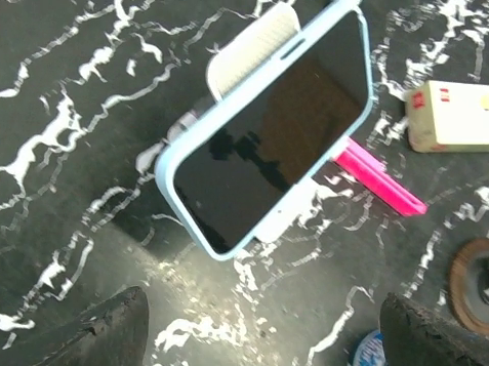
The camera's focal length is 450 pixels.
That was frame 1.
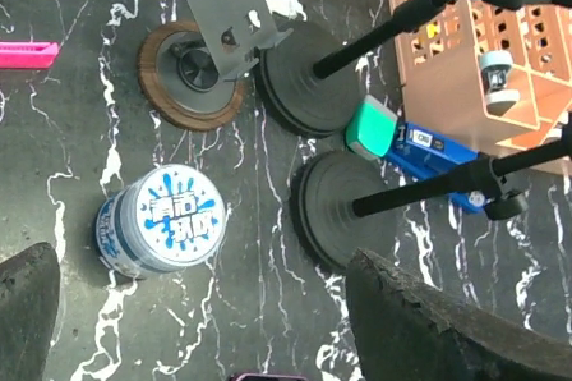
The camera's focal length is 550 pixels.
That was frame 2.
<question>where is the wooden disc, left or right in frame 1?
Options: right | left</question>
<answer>right</answer>
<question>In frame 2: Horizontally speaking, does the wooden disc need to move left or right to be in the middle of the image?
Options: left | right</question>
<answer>right</answer>
